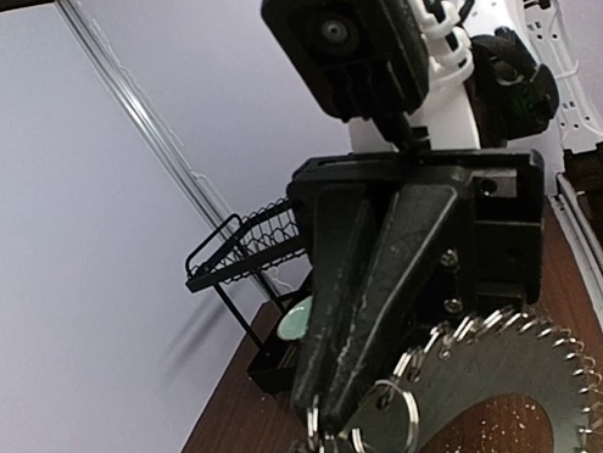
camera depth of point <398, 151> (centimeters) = 14.6
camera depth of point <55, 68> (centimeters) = 75.5
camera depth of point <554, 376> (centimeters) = 12.0
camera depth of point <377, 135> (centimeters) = 15.1
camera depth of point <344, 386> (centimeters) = 9.7
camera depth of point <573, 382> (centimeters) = 12.1
